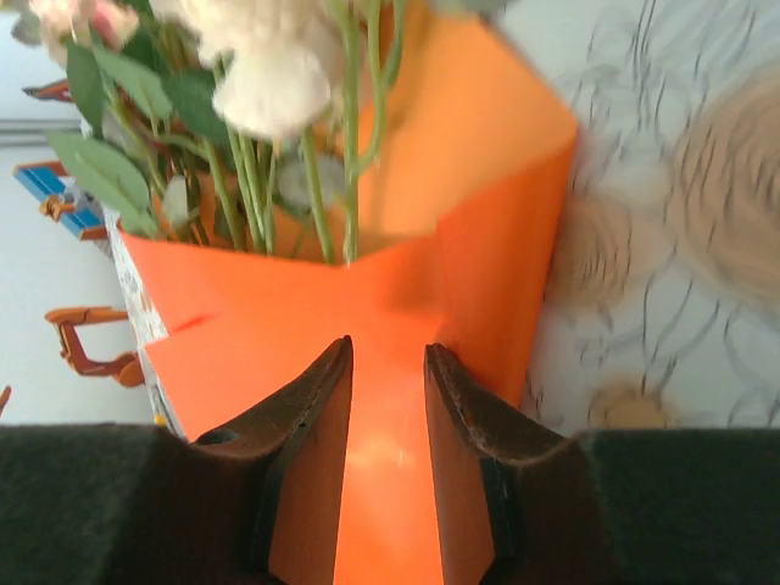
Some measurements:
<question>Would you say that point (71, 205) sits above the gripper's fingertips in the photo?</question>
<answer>yes</answer>
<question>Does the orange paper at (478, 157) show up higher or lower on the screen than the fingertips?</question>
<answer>higher</answer>
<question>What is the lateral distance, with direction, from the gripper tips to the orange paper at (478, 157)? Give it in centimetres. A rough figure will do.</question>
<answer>right by 2</answer>
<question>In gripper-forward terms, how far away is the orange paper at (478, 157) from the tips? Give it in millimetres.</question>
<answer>19</answer>
